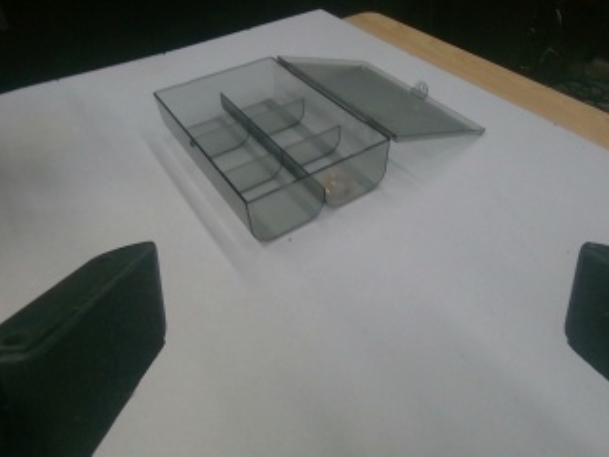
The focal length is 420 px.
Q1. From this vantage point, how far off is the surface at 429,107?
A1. I'd say 0.420 m.

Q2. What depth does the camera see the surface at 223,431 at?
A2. Close to 0.213 m.

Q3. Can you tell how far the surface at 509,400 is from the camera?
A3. The camera is 0.216 m from the surface at 509,400.

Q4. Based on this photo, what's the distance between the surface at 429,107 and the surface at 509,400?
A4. Approximately 0.298 m.

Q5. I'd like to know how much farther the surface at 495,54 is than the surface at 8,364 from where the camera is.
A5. Approximately 1.549 m.

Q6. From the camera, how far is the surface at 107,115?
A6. Estimated at 0.439 m.

